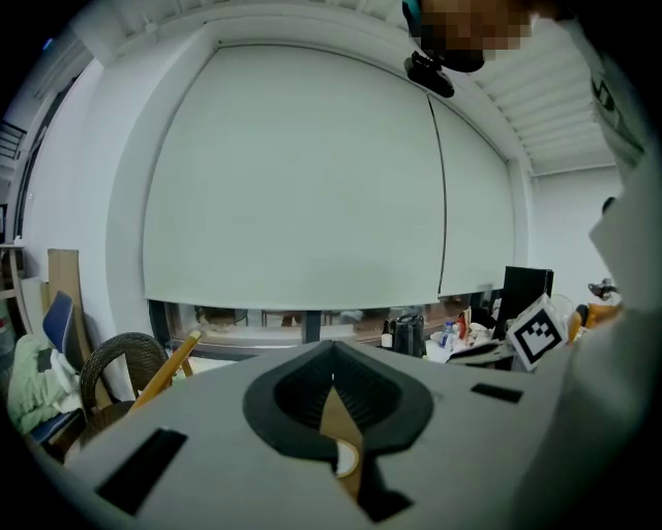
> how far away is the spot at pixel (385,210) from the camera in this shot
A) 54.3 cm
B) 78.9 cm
B
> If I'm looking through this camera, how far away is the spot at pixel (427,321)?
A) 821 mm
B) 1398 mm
B
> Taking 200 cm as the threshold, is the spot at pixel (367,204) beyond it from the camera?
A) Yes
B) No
B
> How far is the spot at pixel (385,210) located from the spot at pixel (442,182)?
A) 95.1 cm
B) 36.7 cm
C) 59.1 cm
C
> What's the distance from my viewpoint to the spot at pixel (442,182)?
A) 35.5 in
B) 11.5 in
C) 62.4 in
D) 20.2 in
A
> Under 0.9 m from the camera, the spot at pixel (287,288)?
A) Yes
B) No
A
